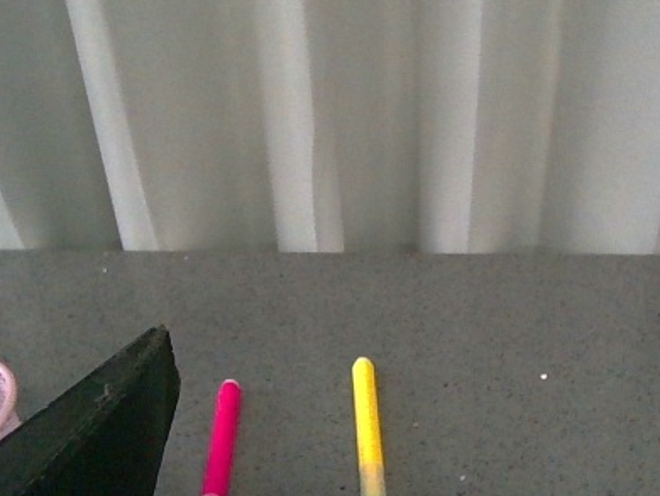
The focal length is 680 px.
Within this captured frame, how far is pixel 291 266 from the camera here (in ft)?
2.114

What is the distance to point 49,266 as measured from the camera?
0.666m

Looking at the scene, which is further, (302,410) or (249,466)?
(302,410)

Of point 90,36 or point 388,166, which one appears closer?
point 90,36

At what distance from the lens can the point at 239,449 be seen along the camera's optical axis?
0.463m

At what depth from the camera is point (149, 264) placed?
659mm

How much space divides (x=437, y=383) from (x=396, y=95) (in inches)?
10.05

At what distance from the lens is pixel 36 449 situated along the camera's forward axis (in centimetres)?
7.7

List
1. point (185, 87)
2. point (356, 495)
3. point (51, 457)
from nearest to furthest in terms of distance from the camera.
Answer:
point (51, 457) < point (356, 495) < point (185, 87)

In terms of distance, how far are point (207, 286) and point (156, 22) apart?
0.765 feet

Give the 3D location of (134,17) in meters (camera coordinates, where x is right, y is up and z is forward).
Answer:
(-0.158, 0.187, 0.548)

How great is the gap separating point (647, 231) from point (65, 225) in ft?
1.916

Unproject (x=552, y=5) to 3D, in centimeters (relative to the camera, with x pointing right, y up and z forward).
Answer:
(18.3, 20.0, 52.9)

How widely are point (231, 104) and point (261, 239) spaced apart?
150mm

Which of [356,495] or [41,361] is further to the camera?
[41,361]

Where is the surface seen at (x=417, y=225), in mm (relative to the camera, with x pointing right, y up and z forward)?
(88, 23, 673)

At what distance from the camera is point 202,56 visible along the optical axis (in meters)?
0.596

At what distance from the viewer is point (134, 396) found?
9.0 centimetres

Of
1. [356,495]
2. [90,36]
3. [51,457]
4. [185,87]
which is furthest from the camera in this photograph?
[185,87]

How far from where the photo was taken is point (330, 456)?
45.3 cm

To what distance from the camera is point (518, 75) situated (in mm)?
558

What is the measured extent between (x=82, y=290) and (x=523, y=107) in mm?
429

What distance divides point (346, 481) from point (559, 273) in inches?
11.58
